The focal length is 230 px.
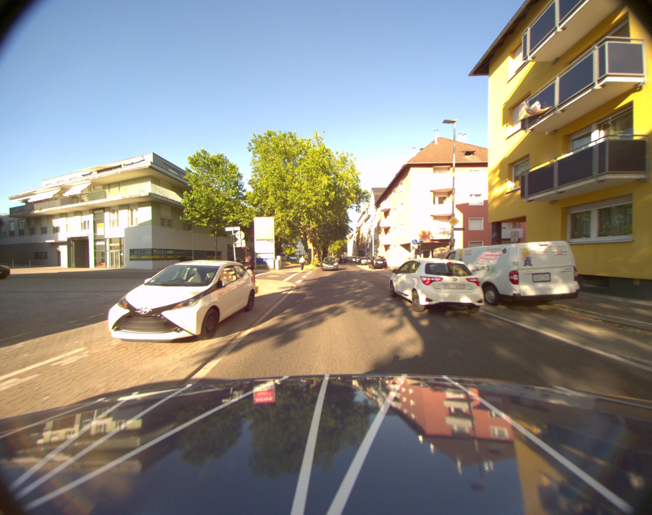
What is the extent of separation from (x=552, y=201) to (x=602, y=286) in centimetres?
341

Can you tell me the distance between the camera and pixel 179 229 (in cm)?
3121

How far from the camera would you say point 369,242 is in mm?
58257

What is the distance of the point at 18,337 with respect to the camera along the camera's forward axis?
15.7ft

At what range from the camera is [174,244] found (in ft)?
98.7

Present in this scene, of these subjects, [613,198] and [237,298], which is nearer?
[237,298]

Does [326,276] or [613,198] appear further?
[326,276]

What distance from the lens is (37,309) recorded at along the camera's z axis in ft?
23.1

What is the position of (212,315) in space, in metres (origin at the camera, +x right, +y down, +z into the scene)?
(-2.28, 1.10, 4.55)

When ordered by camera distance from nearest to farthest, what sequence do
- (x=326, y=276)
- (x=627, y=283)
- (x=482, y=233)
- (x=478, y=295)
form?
(x=478, y=295)
(x=627, y=283)
(x=326, y=276)
(x=482, y=233)

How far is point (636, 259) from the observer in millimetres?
6806

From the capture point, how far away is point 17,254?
130 ft

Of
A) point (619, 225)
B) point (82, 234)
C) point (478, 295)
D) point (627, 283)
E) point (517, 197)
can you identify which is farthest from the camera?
point (82, 234)

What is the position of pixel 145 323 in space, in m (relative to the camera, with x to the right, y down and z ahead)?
(-2.95, 1.02, 3.70)

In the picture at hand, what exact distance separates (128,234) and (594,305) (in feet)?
127

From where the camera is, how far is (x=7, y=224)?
40.6m

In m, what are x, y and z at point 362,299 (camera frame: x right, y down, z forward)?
(1.32, 1.50, 8.60)

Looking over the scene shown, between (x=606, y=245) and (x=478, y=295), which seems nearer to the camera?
(x=478, y=295)

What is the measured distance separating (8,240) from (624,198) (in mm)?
74023

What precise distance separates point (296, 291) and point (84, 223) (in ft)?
126

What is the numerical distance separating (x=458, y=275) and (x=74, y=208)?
1742 inches

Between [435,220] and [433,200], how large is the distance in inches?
209

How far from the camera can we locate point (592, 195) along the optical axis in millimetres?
7967
